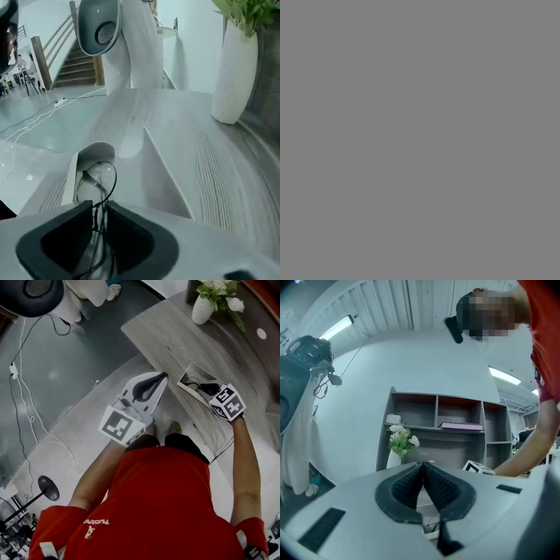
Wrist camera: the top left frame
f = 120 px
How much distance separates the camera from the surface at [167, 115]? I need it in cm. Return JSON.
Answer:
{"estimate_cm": 30}
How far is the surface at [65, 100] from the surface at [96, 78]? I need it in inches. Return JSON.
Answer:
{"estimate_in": 32}
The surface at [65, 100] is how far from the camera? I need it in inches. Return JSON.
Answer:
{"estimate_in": 66}
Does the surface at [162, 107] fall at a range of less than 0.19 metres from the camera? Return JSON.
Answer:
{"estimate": false}
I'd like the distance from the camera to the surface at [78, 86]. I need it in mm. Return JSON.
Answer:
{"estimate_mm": 2183}
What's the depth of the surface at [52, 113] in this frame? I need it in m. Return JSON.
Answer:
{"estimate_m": 1.38}
